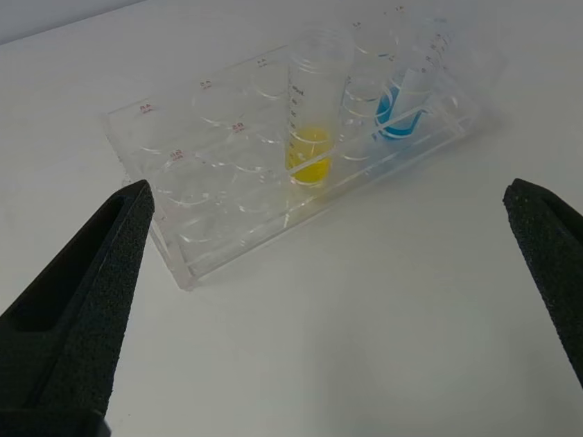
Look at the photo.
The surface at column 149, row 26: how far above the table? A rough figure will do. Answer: Roughly 0 millimetres
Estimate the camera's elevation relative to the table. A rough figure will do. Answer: Roughly 263 millimetres
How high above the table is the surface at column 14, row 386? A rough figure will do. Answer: Roughly 193 millimetres
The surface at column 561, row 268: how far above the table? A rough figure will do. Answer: Roughly 181 millimetres
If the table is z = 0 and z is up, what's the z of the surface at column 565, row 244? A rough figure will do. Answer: Roughly 184 millimetres
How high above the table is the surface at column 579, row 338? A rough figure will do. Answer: Roughly 180 millimetres
